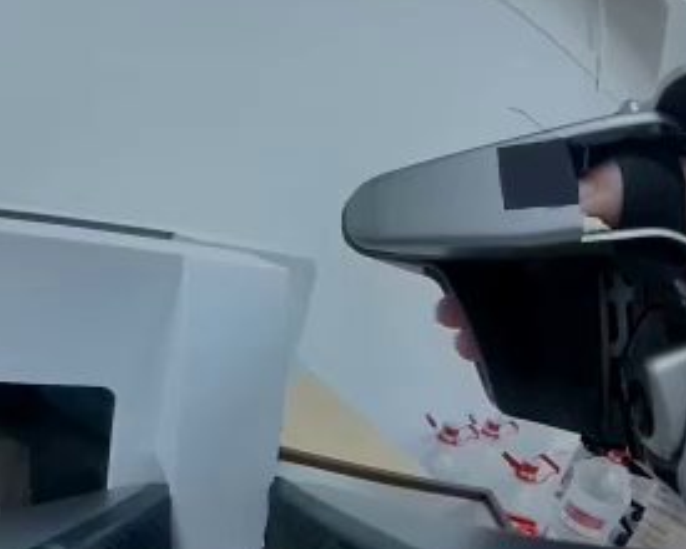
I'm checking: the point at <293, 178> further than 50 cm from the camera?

Yes

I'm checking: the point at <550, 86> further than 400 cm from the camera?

No

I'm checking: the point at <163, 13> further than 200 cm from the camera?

No

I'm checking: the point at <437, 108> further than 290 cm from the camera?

No

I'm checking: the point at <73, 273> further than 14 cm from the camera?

No

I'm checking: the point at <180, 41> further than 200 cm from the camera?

No

